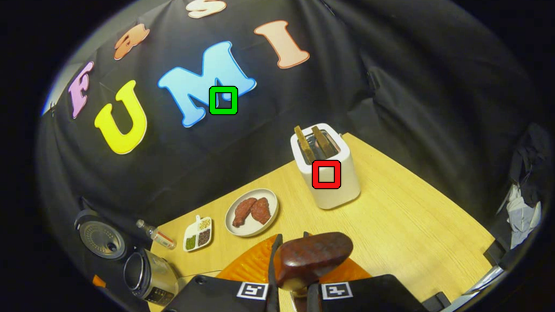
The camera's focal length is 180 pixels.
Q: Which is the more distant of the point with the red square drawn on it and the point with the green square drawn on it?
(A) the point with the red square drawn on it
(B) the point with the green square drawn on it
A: B
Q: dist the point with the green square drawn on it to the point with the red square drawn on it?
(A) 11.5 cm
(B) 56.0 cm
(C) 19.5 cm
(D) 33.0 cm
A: B
